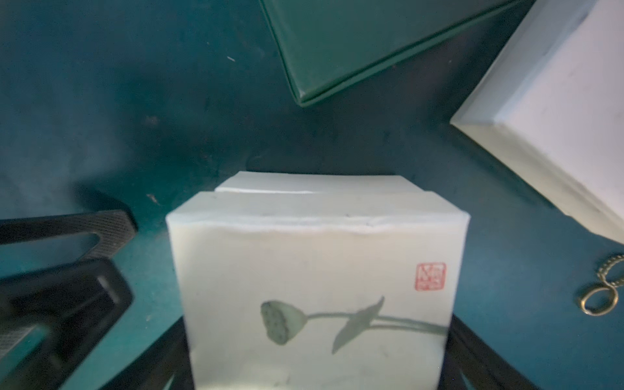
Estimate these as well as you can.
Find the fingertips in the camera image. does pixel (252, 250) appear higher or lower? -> Higher
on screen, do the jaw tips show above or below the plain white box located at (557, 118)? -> Below
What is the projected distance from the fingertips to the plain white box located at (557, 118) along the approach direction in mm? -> 17mm
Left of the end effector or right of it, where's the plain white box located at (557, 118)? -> Right
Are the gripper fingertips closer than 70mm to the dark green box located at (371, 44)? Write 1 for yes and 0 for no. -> 0
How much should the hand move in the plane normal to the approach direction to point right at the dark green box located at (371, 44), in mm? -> 19mm right / 95mm up
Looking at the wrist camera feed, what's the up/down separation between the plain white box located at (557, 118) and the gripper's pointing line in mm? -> 74mm up
